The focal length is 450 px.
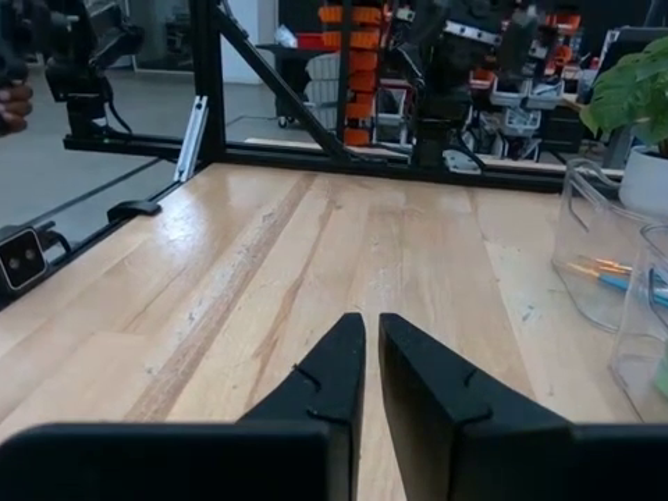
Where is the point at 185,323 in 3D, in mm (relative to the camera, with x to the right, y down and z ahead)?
(-122, 60, 365)

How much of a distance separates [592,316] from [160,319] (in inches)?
14.73

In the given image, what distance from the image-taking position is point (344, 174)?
0.74m

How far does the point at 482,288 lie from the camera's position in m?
0.44

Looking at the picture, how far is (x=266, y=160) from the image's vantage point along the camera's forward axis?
2.501 feet

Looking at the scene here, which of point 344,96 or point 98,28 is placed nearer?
point 98,28

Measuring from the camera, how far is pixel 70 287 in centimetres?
40.2

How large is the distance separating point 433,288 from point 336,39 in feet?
8.25

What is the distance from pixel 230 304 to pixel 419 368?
33.7 cm

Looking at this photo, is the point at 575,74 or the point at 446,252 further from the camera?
the point at 575,74

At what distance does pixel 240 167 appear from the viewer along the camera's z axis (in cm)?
74.7

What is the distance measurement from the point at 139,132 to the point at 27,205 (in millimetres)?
2451

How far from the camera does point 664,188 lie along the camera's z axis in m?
0.60

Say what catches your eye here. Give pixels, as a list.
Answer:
- table [373, 354]

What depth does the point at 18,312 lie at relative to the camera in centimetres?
36.4

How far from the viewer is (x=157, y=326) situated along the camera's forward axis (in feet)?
1.18

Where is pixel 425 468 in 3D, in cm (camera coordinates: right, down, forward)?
(1.4, 3.5, 7.1)

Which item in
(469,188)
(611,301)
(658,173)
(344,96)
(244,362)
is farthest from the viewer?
(344,96)
